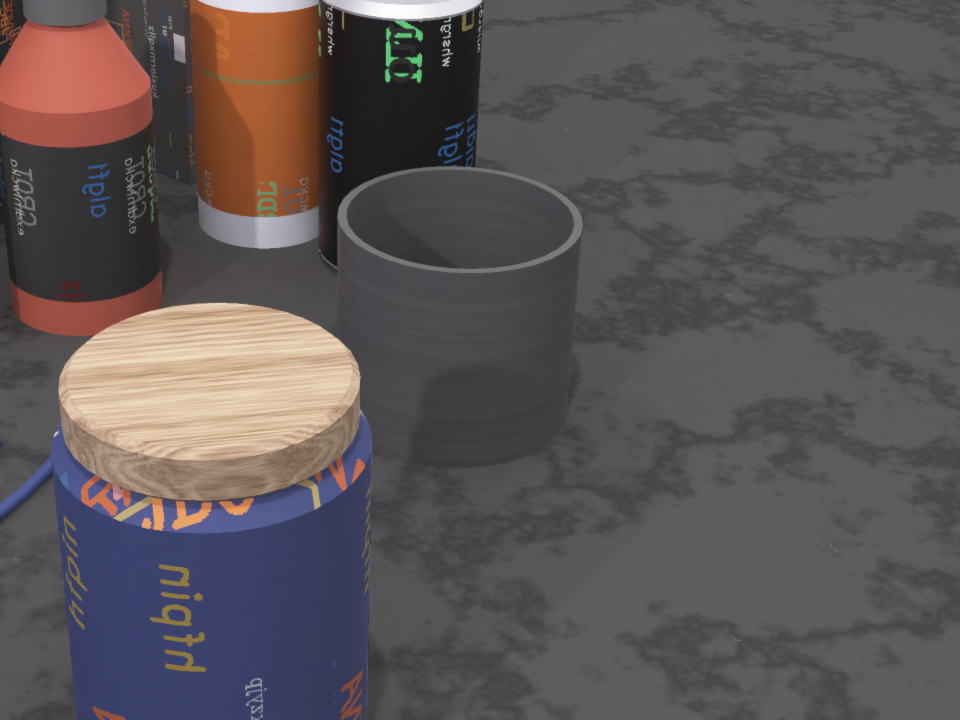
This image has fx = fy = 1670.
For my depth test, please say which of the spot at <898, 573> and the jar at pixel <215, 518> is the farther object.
The spot at <898, 573>

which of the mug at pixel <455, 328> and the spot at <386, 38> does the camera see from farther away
The spot at <386, 38>

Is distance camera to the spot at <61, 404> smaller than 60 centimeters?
Yes

